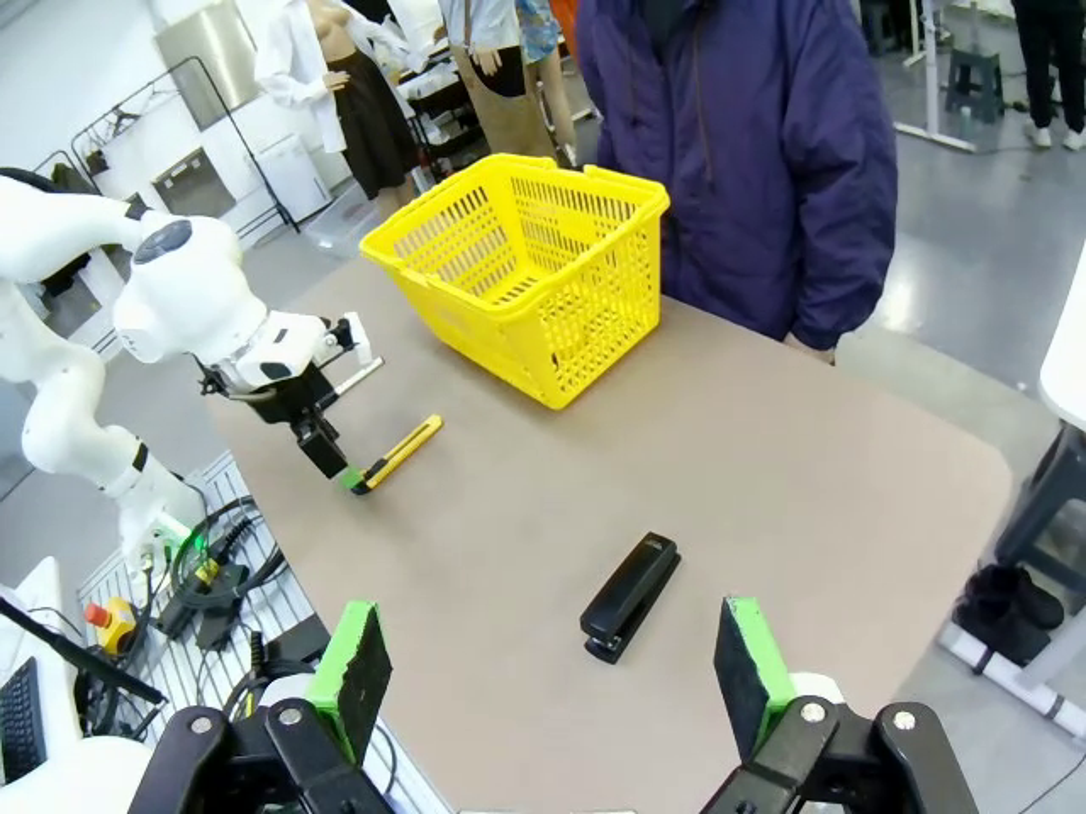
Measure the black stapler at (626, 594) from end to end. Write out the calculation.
Real span ≈ 11.8 cm
Endpoints: (591, 651), (662, 538)
Span in pixels = √((662 − 591)² + (651 − 538)²) = 133 px
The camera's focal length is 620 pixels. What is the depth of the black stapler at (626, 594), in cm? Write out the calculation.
Distance from the camera = focal length × real span / span in pixels = 620 × 11.8 / 133 = 55.0 cm
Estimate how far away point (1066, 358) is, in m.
0.551
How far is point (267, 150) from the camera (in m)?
3.675
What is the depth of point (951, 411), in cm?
155.5
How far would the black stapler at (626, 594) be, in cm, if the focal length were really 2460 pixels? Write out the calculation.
Distance from the camera = focal length × real span / span in pixels = 2460 × 11.8 / 133 = 218.3 cm
